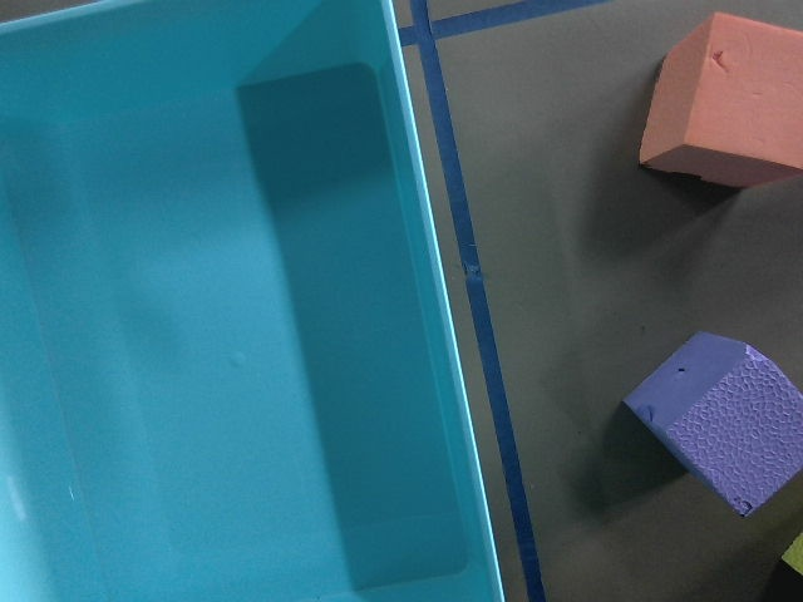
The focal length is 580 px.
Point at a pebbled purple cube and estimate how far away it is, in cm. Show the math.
Pixel: (718, 401)
Edge pixels: (683, 462), (779, 371)
Size in the image = sqrt((779 - 683)^2 + (462 - 371)^2) = 132 px
Real size: about 6.4 cm
Depth = focal length * real size / size in the image = 580 * 6.4 / 132 = 28.1 cm
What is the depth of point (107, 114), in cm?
32.8
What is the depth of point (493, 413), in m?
0.341
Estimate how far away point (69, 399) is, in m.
0.344
